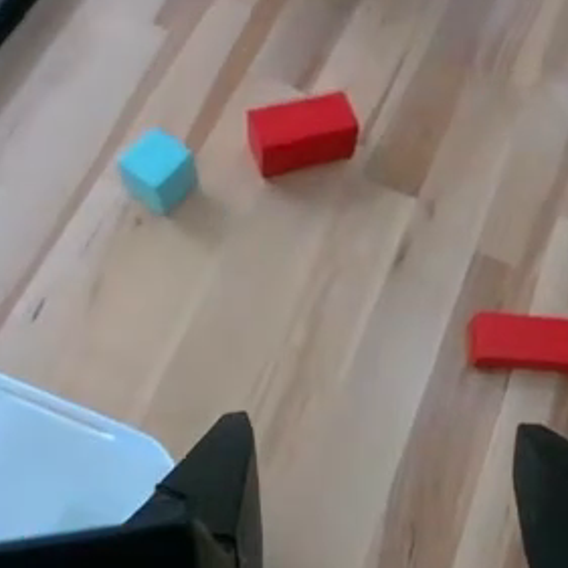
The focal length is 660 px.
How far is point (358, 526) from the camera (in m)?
0.335
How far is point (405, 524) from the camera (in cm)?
33.9
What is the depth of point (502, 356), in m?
0.365
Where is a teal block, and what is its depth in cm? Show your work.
Position in the image: (158, 164)
Endpoints: (136, 144), (184, 198)
Size in the image = sqrt((184 - 136)**2 + (198 - 144)**2) = 72 px
Real size ~ 3.8 cm
Depth = focal length * real size / size in the image = 660 * 3.8 / 72 = 34.8 cm
